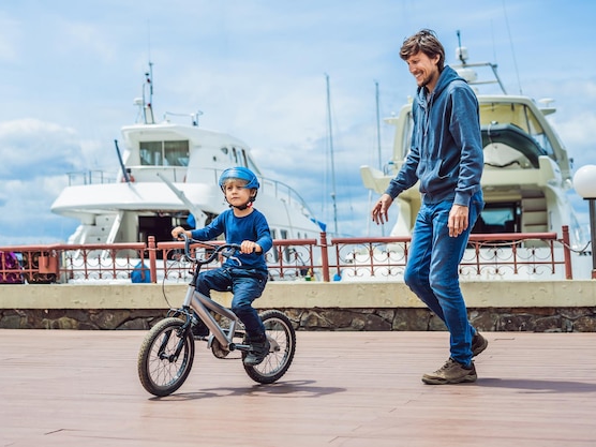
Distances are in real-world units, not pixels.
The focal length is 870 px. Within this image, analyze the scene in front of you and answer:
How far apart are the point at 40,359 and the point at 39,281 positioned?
4008mm

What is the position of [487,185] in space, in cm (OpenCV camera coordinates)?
(400, -79, 1832)

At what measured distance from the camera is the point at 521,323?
9050mm

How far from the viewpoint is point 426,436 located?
3768 mm

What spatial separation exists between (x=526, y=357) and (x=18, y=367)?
407 cm

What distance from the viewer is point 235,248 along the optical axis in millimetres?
5246

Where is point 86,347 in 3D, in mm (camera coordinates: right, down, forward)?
(-2094, 1230, 8568)

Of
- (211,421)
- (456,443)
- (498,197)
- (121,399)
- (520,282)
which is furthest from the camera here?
(498,197)

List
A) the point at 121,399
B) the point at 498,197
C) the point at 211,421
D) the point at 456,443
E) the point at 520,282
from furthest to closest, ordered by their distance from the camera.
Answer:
the point at 498,197, the point at 520,282, the point at 121,399, the point at 211,421, the point at 456,443

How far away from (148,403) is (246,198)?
1.37 m

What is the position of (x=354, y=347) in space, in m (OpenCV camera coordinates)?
(0.51, 1.12, 7.83)

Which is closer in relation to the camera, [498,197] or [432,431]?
[432,431]

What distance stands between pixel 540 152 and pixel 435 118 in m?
14.1

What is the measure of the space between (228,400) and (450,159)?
194cm

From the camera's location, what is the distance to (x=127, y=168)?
25463 millimetres

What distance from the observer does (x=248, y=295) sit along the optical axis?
530 cm

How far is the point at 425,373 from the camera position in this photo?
577 cm

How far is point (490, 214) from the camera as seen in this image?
20052mm

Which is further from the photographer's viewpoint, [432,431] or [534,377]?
[534,377]

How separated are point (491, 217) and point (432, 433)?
16.7 m

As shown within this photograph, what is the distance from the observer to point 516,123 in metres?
20.3

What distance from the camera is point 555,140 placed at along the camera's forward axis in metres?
20.0

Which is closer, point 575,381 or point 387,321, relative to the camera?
point 575,381
